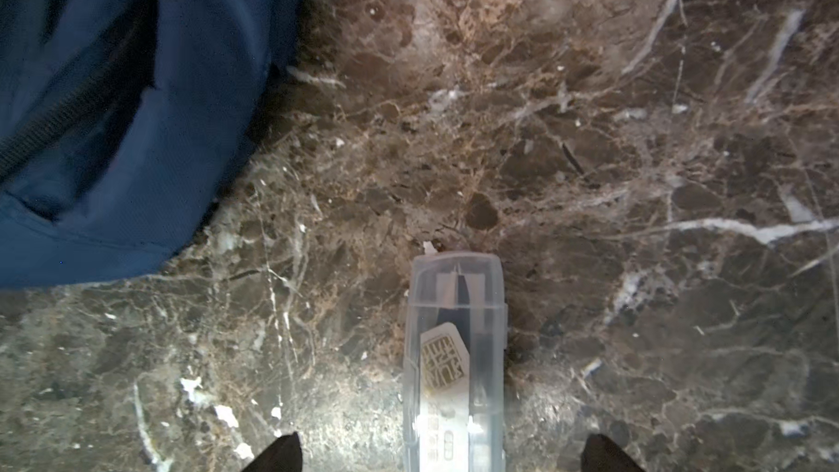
**Question:** In a horizontally flipped print of this photo, which half, left or right, should you tell a friend to check for the part of the bag at (136, 74)?
**Answer:** right

**Question:** If the photo were mistakenly rotated 180 degrees and then flipped left-to-right, which side of centre would the bag at (136, 74) be on, left or right?
**Answer:** left

